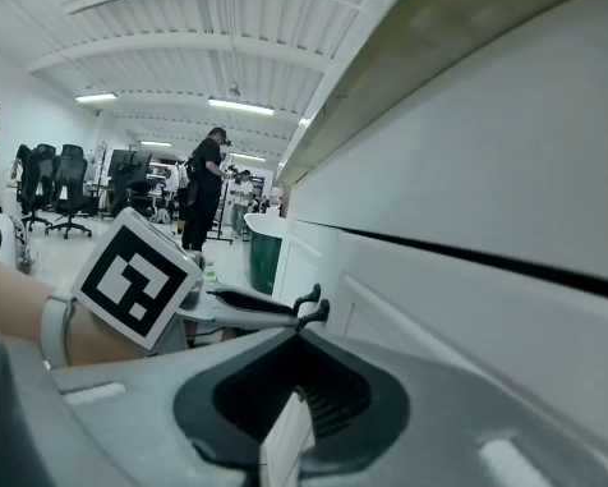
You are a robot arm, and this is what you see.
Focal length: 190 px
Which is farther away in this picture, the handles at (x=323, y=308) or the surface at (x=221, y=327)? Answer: handles at (x=323, y=308)
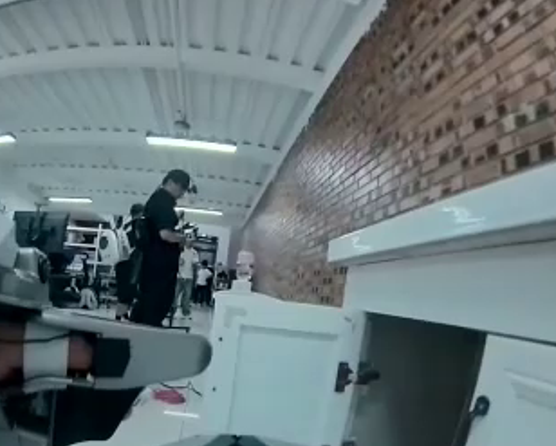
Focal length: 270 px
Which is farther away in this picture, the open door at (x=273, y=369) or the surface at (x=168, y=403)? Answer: surface at (x=168, y=403)
